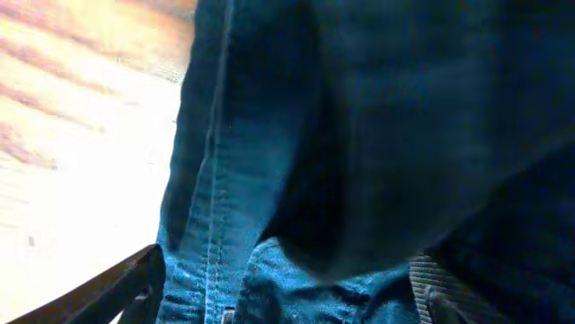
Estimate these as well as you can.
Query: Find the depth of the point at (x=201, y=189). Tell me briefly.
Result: Roughly 9.6 centimetres from the viewpoint.
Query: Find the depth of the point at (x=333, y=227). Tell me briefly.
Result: Roughly 9.9 centimetres from the viewpoint.
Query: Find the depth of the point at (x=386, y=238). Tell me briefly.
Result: Roughly 9.9 centimetres from the viewpoint.
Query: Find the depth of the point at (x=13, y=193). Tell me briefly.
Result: Roughly 10.5 centimetres from the viewpoint.
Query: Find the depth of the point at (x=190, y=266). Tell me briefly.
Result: Roughly 10.3 centimetres from the viewpoint.
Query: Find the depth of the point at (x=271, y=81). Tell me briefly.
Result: Roughly 8.8 centimetres from the viewpoint.
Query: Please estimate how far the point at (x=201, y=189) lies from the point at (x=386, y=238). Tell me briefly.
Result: Around 6.4 centimetres.
